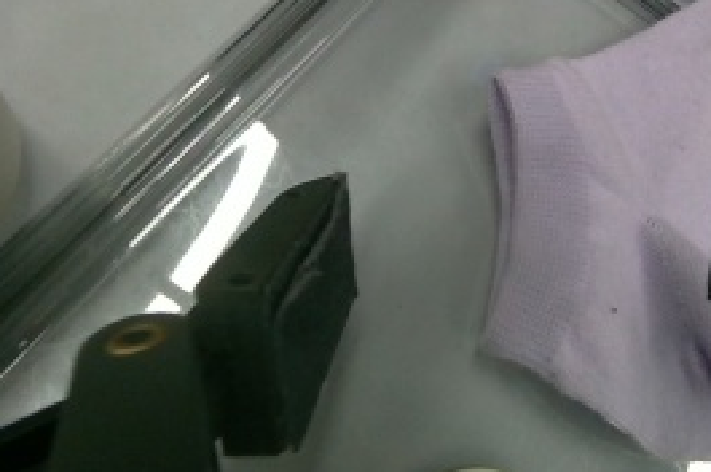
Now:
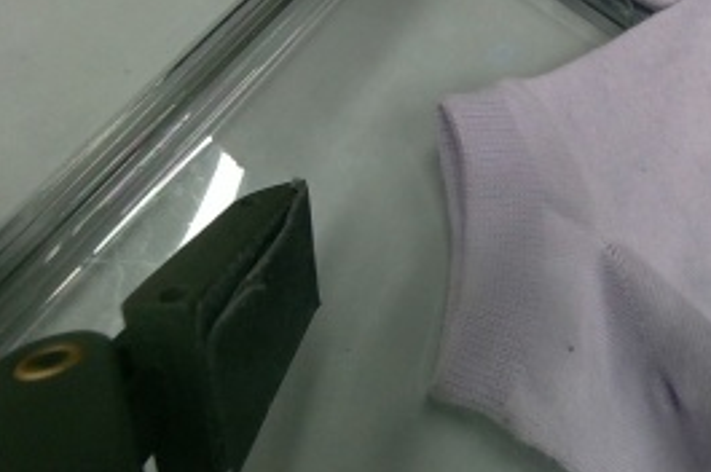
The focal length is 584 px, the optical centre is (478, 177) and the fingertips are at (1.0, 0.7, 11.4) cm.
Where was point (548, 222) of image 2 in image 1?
[593, 193]
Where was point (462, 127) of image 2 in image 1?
[515, 99]
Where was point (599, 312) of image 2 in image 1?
[639, 279]
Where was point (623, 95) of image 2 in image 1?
[663, 77]
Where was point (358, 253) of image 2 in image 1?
[411, 216]
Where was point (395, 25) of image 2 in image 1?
[447, 5]
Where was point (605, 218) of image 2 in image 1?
[645, 192]
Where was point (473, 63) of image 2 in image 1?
[520, 41]
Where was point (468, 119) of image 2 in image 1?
[520, 92]
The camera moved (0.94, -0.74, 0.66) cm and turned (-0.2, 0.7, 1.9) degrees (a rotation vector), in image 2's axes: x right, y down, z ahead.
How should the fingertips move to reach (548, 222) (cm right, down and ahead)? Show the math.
Same point in image 1: (593, 193)
Lens distortion: small
Without the rotation = (593, 193) rotated by (0.2, -0.7, -1.9) degrees = (586, 187)
Disparity in x = 586 - 548 = 38 px
Pixels from centre = 586 - 478 = 108 px
Depth = (focal length · move right - pixels from centre · move ahead) / disparity = (584 · 0.94 - 108 · 0.66) / 38 = (548.96 - 71.28) / 38 = 477.68 / 38 = 12.6 cm
Right of the camera = (x - centre x) · depth / focal length = (548 - 478) · 12.6 / 584 = 1.5 cm
Down from the camera = (y - centre y) · depth / focal length = (222 - 177) · 12.6 / 584 = 1.0 cm
Offset = (right, down, depth) - fingertips = (1.5, 1.0, 12.6) - (1.0, 0.7, 11.4) = (0.5, 0.3, 1.2) cm
Between the fingers? maybe
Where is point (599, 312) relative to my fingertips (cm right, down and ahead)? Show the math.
Same point in image 1: (639, 279)
Lens distortion: small
Without the rotation = (639, 279) rotated by (0.2, -0.7, -1.9) degrees = (634, 271)
Disparity in y = 271 - 312 = -41 px
Pixels from centre = 271 - 177 = 94 px
Depth = (focal length · move down - pixels from centre · move ahead) / disparity = (584 · (-0.74) - 94 · 0.66) / (-41) = (-432.16 - 62.04) / (-41) = -494.2 / (-41) = 12.1 cm
Right of the camera = (x - centre x) · depth / focal length = (599 - 478) · 12.1 / 584 = 2.5 cm
Down from the camera = (y - centre y) · depth / focal length = (312 - 177) · 12.1 / 584 = 2.8 cm
Offset = (right, down, depth) - fingertips = (2.5, 2.8, 12.1) - (1.0, 0.7, 11.4) = (1.5, 2.1, 0.7) cm
Between the fingers? no
